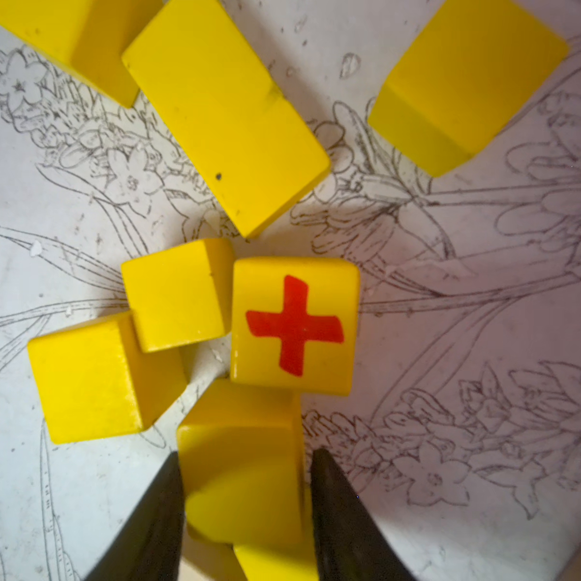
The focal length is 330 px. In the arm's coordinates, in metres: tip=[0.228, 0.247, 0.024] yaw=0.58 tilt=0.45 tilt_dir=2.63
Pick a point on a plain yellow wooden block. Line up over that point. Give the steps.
Plain yellow wooden block: pixel (238, 431)
Where the gripper would land: (248, 471)
Error right in the image ≈ 0.001 m
Error up in the image ≈ 0.017 m
Image right, in the arm's axes = (cos(yaw), sin(yaw)) = (cos(0.58), sin(0.58)) = (0.836, 0.548)
Image up, in the arm's axes = (-sin(yaw), cos(yaw)) = (-0.548, 0.836)
Move = error right · image right + error up · image up = 0.001 · (0.836, 0.548) + 0.017 · (-0.548, 0.836) = (-0.008, 0.015) m
Target = tip + move = (0.228, 0.247) + (-0.008, 0.015) = (0.220, 0.262) m
Length of the move = √((-0.008)² + 0.015²) = 0.017 m
Lined up already (within 0.02 m)? 0.017 < 0.02, so yes
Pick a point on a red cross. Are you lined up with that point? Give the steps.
Red cross: pixel (294, 324)
Where the gripper would land: (248, 471)
Error right in the image ≈ 0.014 m
Error up in the image ≈ 0.043 m
Image right, in the arm's axes = (cos(yaw), sin(yaw)) = (cos(0.58), sin(0.58)) = (0.836, 0.548)
Image up, in the arm's axes = (-sin(yaw), cos(yaw)) = (-0.548, 0.836)
Move = error right · image right + error up · image up = 0.014 · (0.836, 0.548) + 0.043 · (-0.548, 0.836) = (-0.012, 0.044) m
Target = tip + move = (0.228, 0.247) + (-0.012, 0.044) = (0.216, 0.291) m
Length of the move = √((-0.012)² + 0.044²) = 0.046 m
Lined up (within 0.02 m)? 0.046 ≥ 0.02, so no
